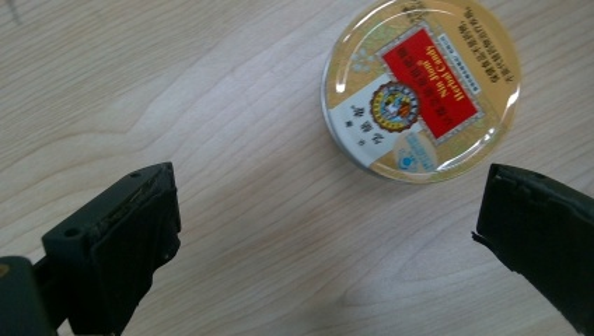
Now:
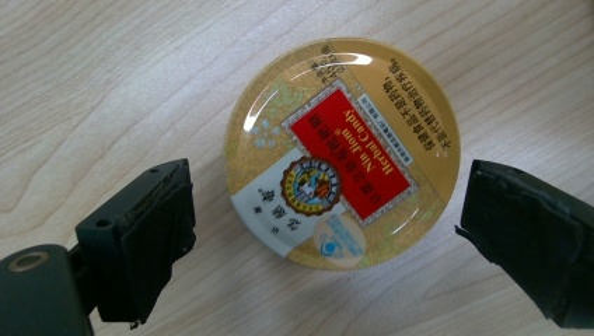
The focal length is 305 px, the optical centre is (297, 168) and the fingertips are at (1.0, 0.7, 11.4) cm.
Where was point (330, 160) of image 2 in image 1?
[412, 85]
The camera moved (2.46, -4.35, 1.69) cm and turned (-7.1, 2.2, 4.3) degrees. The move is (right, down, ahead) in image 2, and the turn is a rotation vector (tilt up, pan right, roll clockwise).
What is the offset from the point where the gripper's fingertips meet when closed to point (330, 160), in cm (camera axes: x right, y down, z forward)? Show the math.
In image 1: (412, 85)
Lens distortion: small
With the camera's turn undone = (412, 85) rotated by (7.1, -2.2, -4.3) degrees = (395, 36)
Parallax in y = 36 - 160 = -124 px
Pixels from centre = 36 - 168 = -132 px
Depth = (focal length * move down - pixels from centre * move ahead) / parallax = (305 * (-4.35) - (-132) * 1.69) / (-124) = (-1326.75 - (-223.08)) / (-124) = -1103.67 / (-124) = 8.9 cm
Right of the camera = (x - centre x) * depth / focal length = (330 - 297) * 8.9 / 305 = 1.0 cm
Down from the camera = (y - centre y) * depth / focal length = (160 - 168) * 8.9 / 305 = -0.2 cm
From the fingertips = (right, down, depth) - fingertips = (1.0, -0.2, 8.9) - (1.0, 0.7, 11.4) = (0.0, -0.9, -2.5) cm
Is that point where the fingertips would close? maybe
